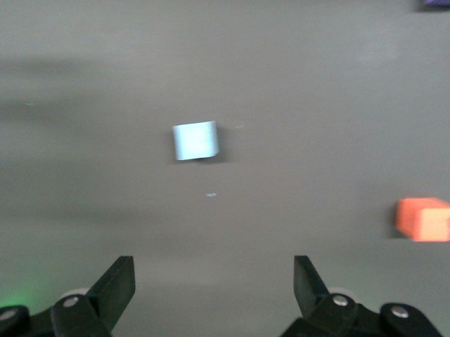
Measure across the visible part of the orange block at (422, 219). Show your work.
Actual span ≈ 8.3 cm
Edge pixels: (422, 198), (422, 241)
Span in pixels = 241 - 198 = 43 px
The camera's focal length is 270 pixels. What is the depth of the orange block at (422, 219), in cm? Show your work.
Distance = focal length * actual span / span in pixels = 270 * 8.3 / 43 = 52.1 cm
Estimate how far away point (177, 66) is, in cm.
51.1
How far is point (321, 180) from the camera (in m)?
0.535
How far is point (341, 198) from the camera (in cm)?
53.9
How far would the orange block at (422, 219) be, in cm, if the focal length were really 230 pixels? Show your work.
Distance = focal length * actual span / span in pixels = 230 * 8.3 / 43 = 44.4 cm
